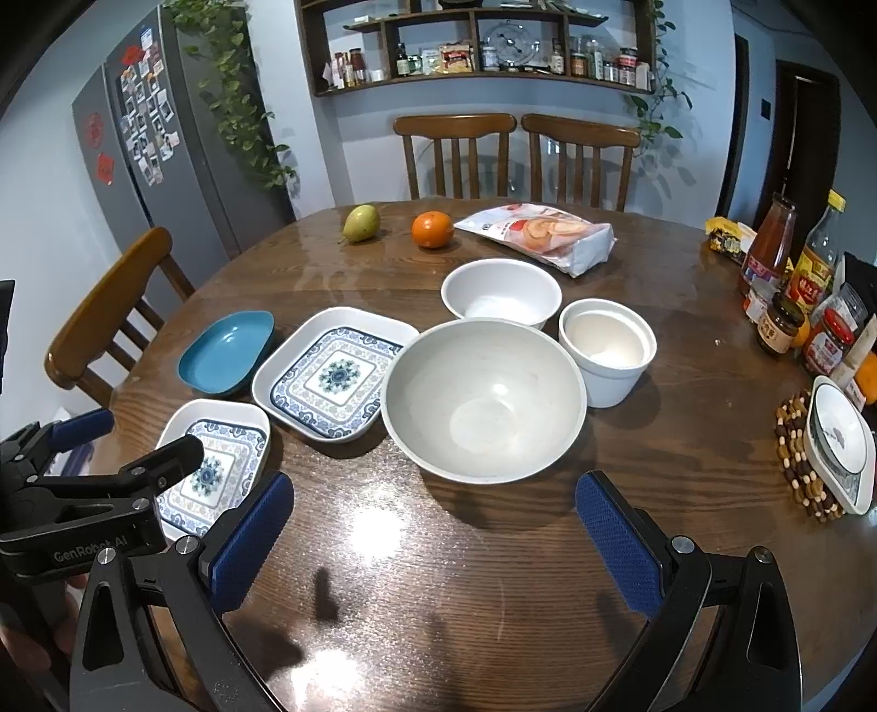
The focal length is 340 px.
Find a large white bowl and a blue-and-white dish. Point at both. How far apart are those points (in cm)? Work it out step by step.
Large white bowl: at (482, 401), depth ≈ 29.8 cm
Blue-and-white dish: at (321, 382), depth ≈ 32.4 cm
Gap across the image ≈ 15.7 cm
Depth gap = 32.4 - 29.8 = 2.6 cm
Distance = sqrt(gap across the image^2 + depth gap^2) = sqrt(15.7^2 + 2.6^2) = 15.9 cm
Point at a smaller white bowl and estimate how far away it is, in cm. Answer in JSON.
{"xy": [613, 344], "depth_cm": 27.8}
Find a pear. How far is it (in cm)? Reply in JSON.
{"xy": [363, 220], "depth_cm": 50.1}
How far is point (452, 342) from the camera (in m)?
0.290
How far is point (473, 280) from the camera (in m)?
0.365
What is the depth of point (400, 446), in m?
0.213
